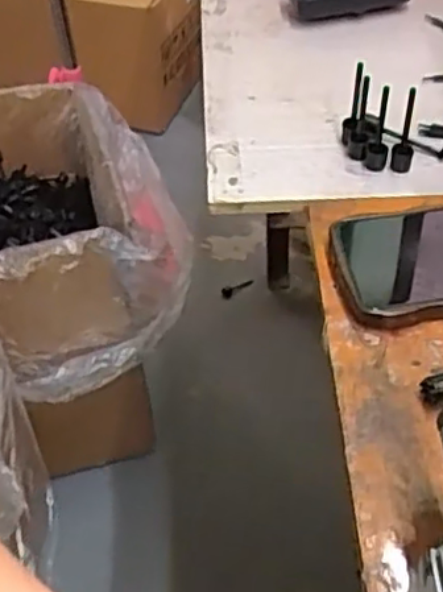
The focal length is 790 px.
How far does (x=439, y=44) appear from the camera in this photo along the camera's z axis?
0.638 metres

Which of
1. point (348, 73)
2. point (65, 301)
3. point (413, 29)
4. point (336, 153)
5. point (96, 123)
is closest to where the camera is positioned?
point (336, 153)

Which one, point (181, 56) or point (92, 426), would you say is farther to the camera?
point (181, 56)

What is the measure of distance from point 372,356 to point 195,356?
0.930 meters

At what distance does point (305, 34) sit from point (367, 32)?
55mm

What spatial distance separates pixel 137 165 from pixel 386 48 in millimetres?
549

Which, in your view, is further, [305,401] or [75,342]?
[305,401]

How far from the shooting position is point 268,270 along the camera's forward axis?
1.402 metres

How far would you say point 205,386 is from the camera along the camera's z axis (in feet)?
4.226

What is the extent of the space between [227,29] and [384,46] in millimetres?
132

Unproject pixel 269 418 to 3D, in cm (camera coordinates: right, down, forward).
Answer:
(7.4, 18.6, 121.7)

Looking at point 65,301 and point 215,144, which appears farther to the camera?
point 65,301

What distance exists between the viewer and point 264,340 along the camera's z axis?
1331 mm

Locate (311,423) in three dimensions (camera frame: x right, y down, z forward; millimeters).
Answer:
(134, 188, 1176)

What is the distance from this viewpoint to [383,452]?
38.5cm

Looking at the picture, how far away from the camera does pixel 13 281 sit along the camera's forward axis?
0.835 metres

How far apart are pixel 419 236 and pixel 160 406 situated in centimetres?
74.7

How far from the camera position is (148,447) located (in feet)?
4.147

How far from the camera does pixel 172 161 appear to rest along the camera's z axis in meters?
1.631

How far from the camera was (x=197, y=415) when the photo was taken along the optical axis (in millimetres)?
1250

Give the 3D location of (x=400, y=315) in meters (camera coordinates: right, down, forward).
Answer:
(0.098, 0.011, 0.429)

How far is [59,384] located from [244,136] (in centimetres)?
46.4

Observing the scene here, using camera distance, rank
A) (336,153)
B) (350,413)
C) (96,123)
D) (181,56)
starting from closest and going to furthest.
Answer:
1. (350,413)
2. (336,153)
3. (96,123)
4. (181,56)
